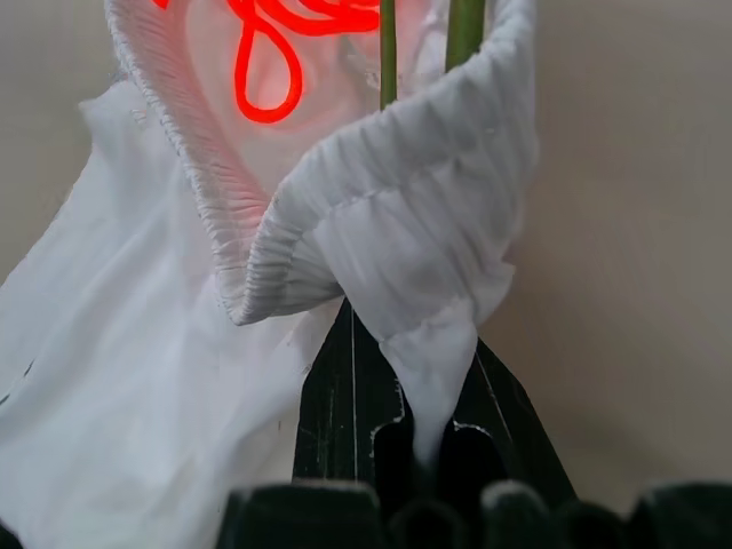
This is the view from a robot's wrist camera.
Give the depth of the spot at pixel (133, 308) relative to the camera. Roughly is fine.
approximately 216 millimeters
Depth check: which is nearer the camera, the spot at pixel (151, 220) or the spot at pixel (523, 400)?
the spot at pixel (523, 400)
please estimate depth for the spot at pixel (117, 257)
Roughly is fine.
approximately 226 millimeters
